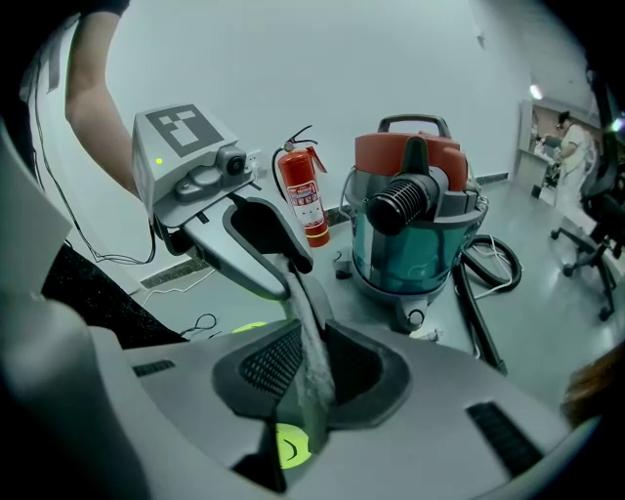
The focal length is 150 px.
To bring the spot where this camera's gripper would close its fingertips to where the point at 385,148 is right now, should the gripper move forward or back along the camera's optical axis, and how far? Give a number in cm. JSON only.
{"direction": "forward", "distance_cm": 7.5}

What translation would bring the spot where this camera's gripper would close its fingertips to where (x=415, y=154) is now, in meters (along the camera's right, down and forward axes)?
(0.132, -0.166, 0.031)

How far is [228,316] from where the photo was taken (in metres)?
0.493

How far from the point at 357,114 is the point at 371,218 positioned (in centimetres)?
64.3

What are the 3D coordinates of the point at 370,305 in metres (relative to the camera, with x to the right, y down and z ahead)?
(0.181, 0.176, 0.420)

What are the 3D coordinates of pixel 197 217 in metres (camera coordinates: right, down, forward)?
(-0.089, -0.024, 0.096)

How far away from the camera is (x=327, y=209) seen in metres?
0.731

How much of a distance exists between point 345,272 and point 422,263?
0.888ft

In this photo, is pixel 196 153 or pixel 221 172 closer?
pixel 196 153

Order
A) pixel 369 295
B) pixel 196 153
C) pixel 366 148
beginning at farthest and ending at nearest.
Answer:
pixel 369 295 → pixel 366 148 → pixel 196 153

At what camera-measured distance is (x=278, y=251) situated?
162mm

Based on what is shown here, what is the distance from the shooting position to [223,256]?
0.094 meters

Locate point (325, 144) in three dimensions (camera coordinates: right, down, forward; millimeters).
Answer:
(57, -443, 544)

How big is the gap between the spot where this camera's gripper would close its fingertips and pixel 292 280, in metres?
0.030

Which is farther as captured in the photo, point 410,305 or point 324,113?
point 324,113

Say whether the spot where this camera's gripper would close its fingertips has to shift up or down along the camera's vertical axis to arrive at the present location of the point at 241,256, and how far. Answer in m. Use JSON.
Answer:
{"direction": "up", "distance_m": 0.047}

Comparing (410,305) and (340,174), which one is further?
(340,174)

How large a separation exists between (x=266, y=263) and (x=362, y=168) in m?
0.234

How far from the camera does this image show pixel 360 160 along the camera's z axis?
0.765ft

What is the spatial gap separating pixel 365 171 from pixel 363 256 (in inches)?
7.71

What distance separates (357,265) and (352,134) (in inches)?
22.08

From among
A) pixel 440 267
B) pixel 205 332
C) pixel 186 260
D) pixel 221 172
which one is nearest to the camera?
pixel 221 172

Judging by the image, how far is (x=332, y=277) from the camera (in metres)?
0.533

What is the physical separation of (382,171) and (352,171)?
7.4cm

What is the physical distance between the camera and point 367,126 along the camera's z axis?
1.694 ft

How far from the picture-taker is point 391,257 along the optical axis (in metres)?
0.279

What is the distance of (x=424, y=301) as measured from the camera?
0.968 feet
